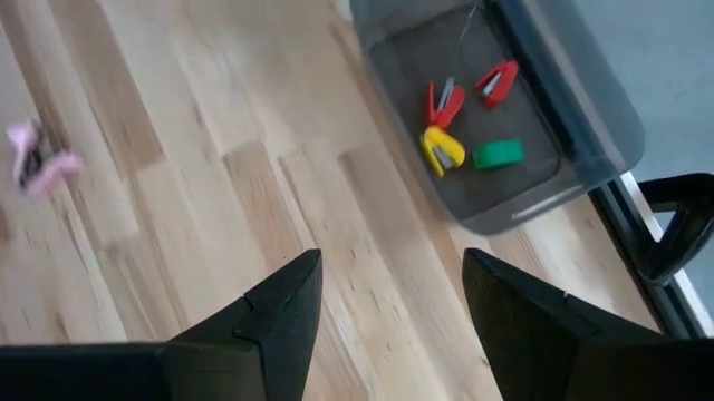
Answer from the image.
1. Say which is nearer to the lens: pixel (428, 156) or pixel (493, 280).
pixel (493, 280)
2. Is pixel (498, 267) in front of pixel (337, 329), as seen from the camera? Answer yes or no.
Yes
3. What's the distance to pixel (363, 51) from the camera position, in mm?
322
